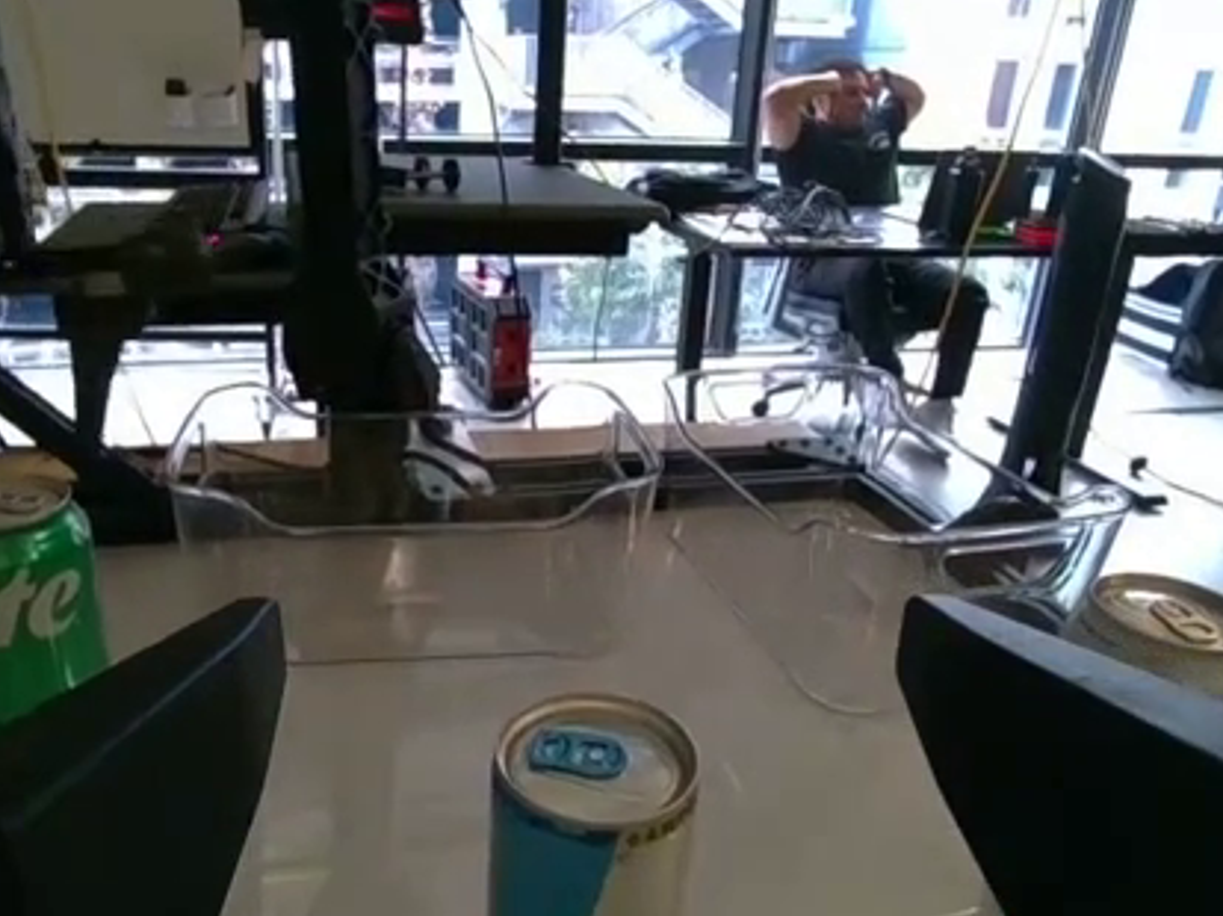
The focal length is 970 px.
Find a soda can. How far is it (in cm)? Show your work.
Position in the image: (598, 760)
Edges: (493, 844), (690, 855)
Size in pixels = sqrt((690 - 493)**2 + (855 - 844)**2) = 197 px
Real size ~ 5.0 cm
Distance from the camera = focal length * real size / size in pixels = 970 * 5.0 / 197 = 24.6 cm
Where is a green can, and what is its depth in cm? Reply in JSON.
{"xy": [13, 548], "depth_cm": 40.0}
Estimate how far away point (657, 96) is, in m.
3.74
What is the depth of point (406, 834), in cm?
40.8
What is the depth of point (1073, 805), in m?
0.08
